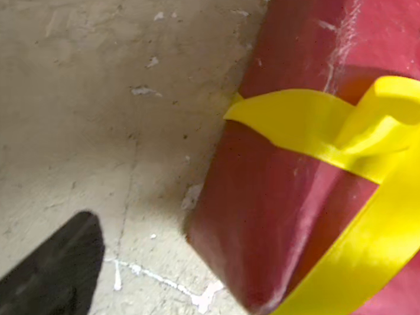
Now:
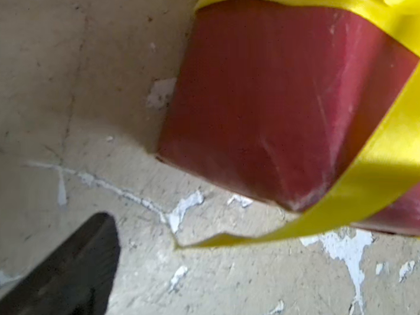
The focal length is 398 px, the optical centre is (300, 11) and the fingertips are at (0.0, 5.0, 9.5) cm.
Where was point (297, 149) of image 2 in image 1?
[262, 267]
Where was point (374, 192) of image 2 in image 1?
[323, 310]
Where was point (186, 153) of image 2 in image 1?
[202, 252]
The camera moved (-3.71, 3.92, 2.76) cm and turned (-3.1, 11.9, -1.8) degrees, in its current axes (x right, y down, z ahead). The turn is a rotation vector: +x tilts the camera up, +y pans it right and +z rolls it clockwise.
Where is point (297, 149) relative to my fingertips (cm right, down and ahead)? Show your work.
Match in image 1: (262, 267)
Lens distortion: small
With the camera's turn undone = (262, 267) rotated by (3.1, -11.9, 1.8) degrees = (170, 245)
Disparity in x = 170 - 297 = -127 px
Pixels from centre = 170 - 300 = -130 px
Depth = (focal length * move right - pixels from centre * move ahead) / disparity = (398 * (-3.71) - (-130) * 2.76) / (-127) = (-1476.58 - (-358.8)) / (-127) = -1117.78 / (-127) = 8.8 cm
Right of the camera: about -0.1 cm
Down from the camera: about 2.9 cm
Offset = (right, down, depth) - fingertips = (-0.1, 2.9, 8.8) - (0.0, 5.0, 9.5) = (-0.1, -2.1, -0.7) cm
Between the fingers? no
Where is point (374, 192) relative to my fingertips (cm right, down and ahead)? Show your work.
Match in image 1: (323, 310)
Lens distortion: small
With the camera's turn undone = (323, 310) rotated by (3.1, -11.9, 1.8) degrees = (232, 280)
Disparity in x = 232 - 374 = -142 px
Pixels from centre = 232 - 300 = -68 px
Depth = (focal length * move right - pixels from centre * move ahead) / disparity = (398 * (-3.71) - (-68) * 2.76) / (-142) = (-1476.58 - (-187.68)) / (-142) = -1288.9 / (-142) = 9.1 cm
Right of the camera: about 1.7 cm
Down from the camera: about 3.9 cm
Offset = (right, down, depth) - fingertips = (1.7, 3.9, 9.1) - (0.0, 5.0, 9.5) = (1.7, -1.1, -0.4) cm
Between the fingers? maybe
